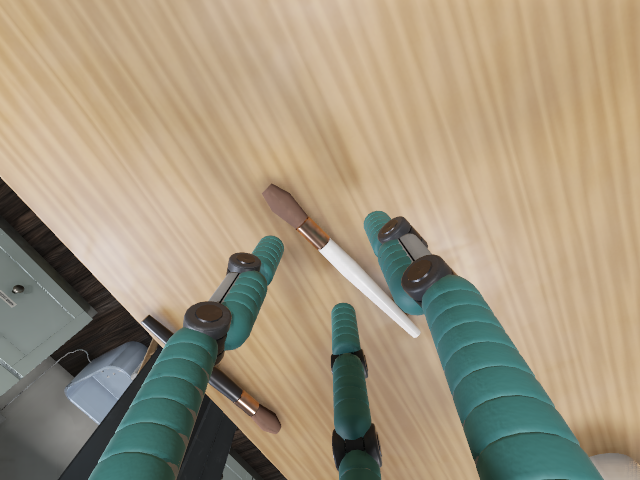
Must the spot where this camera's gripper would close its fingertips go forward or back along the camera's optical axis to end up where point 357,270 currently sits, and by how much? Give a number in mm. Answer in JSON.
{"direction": "forward", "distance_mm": 39}

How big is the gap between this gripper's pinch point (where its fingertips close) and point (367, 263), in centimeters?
5.9

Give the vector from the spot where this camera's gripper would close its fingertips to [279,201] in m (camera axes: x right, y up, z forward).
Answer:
(-0.032, 0.043, 0.019)

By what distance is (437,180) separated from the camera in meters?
0.192

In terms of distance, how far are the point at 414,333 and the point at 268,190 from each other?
0.506ft

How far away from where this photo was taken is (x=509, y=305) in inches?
8.93

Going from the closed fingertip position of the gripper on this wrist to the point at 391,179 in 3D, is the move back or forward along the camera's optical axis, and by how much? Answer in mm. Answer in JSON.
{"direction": "forward", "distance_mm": 27}

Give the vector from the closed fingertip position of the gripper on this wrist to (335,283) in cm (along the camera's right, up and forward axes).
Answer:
(0.6, -1.5, 5.8)

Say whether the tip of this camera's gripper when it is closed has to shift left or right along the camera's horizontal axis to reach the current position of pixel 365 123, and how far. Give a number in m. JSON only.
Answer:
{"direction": "right", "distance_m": 0.022}

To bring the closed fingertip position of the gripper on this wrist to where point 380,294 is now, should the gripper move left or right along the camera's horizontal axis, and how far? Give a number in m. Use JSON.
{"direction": "right", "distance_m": 0.038}

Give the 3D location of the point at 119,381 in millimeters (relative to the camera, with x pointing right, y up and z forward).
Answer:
(-1011, -714, 1459)

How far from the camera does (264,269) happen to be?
0.139 meters

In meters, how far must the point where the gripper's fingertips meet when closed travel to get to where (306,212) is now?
0.055

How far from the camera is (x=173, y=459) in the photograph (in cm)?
6.0

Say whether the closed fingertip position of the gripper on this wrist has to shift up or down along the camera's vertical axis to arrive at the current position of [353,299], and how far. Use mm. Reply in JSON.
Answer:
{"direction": "down", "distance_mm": 28}

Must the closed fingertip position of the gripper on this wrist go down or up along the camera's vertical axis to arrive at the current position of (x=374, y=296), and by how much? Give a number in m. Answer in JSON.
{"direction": "down", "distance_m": 0.023}

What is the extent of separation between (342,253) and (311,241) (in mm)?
24

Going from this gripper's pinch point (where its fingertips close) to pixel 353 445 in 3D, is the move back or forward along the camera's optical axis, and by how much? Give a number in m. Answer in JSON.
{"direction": "back", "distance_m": 0.053}

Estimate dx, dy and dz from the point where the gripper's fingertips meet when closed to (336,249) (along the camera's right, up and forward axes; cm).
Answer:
(0.5, 1.2, 3.4)
